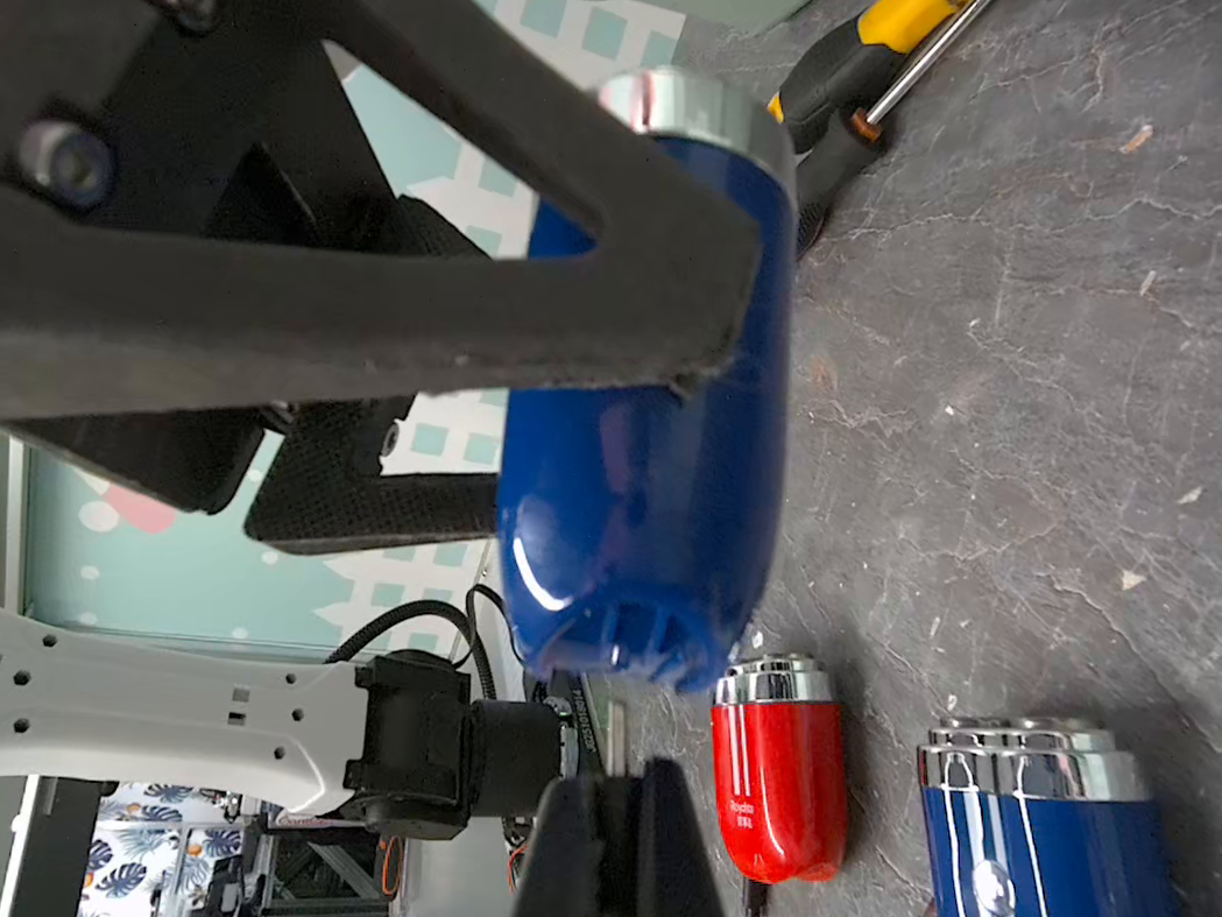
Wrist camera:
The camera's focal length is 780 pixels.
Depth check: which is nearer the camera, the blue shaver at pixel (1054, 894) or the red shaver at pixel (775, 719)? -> the blue shaver
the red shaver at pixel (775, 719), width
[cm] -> 5 cm
